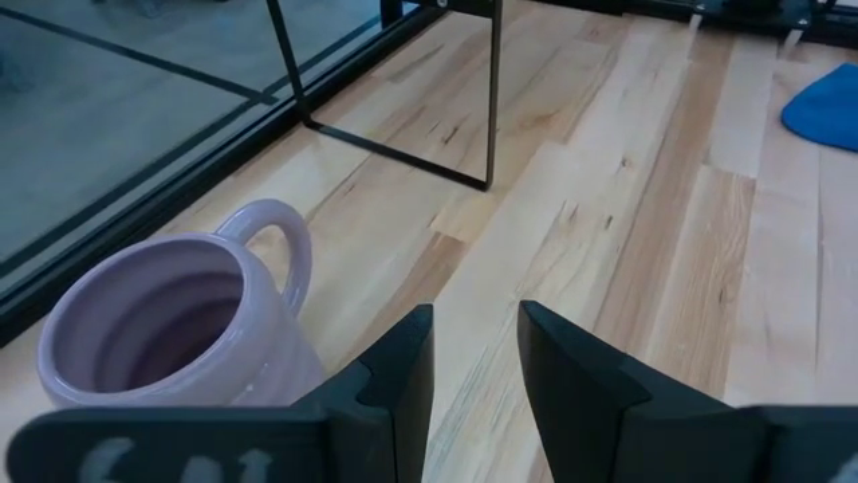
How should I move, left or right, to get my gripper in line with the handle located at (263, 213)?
left

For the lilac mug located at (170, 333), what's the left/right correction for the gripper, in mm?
left: 140 mm

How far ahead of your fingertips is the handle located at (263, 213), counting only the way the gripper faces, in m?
0.12 m

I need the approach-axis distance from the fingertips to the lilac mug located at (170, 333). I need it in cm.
9 cm

